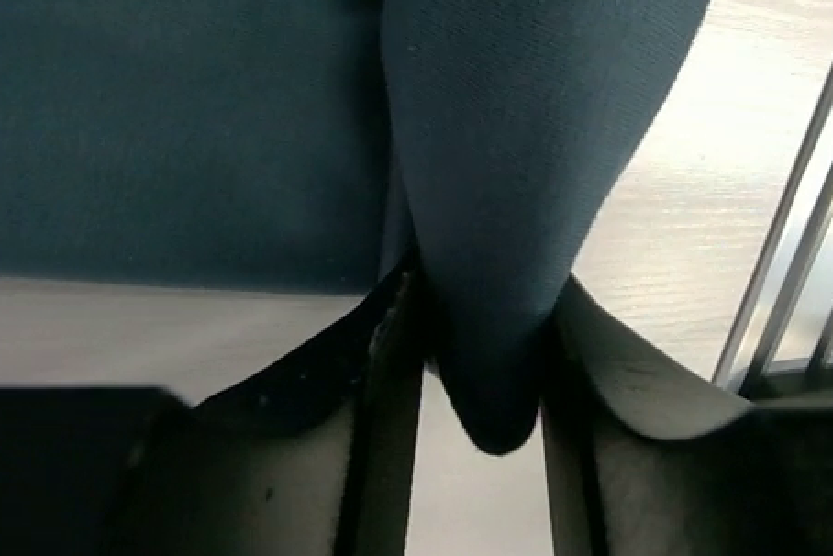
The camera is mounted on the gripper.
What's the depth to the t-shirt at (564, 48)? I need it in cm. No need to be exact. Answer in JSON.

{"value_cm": 11}

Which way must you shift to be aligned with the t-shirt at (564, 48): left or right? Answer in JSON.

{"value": "right"}

